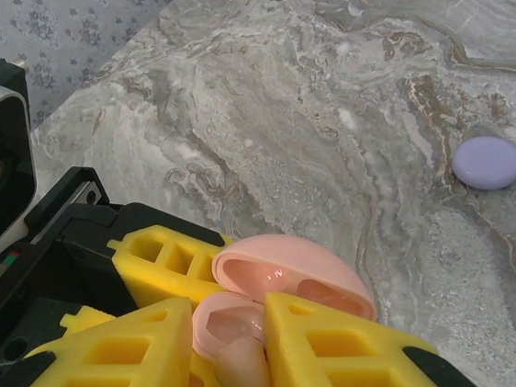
The lateral move that lines the hand up with the pink lid at [263, 264] is 0.01 meters right.
To reach the round purple disc, the hand has to go right.
The remaining forward travel before the fingers are even with the pink lid at [263, 264] is 0.02 meters.
